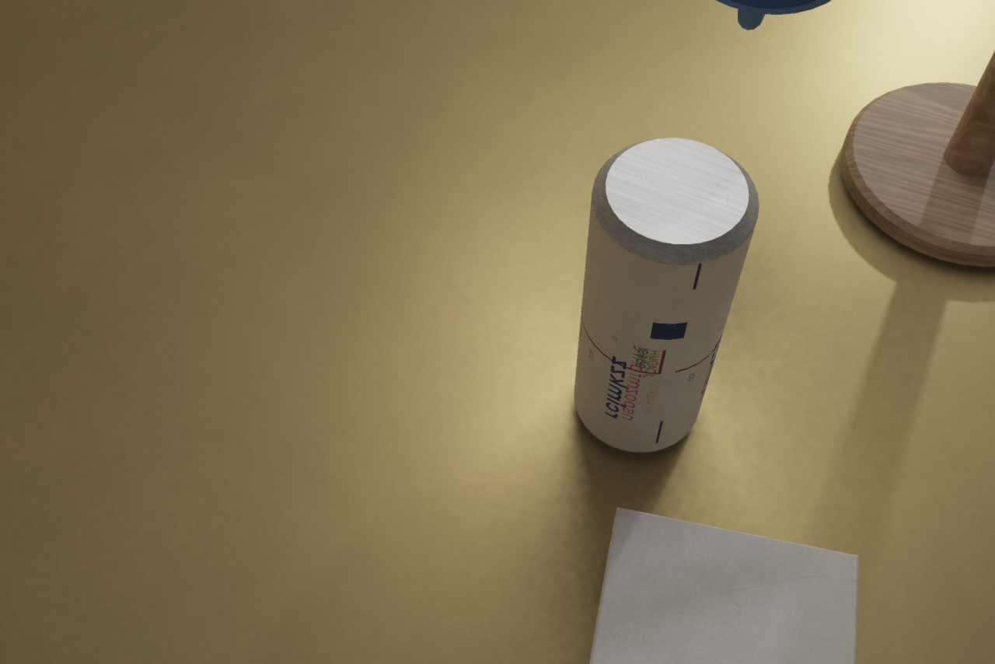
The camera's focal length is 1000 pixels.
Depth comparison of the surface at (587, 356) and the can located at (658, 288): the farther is the surface at (587, 356).
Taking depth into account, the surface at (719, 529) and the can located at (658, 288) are 0.091m apart.
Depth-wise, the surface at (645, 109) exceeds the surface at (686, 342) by 0.184m.
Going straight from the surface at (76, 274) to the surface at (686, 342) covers 0.295m.
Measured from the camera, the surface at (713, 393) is 0.427m away.
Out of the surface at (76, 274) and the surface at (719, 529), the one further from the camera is the surface at (76, 274).
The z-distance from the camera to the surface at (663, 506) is 0.399m.
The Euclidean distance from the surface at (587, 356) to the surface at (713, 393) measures 0.080m.
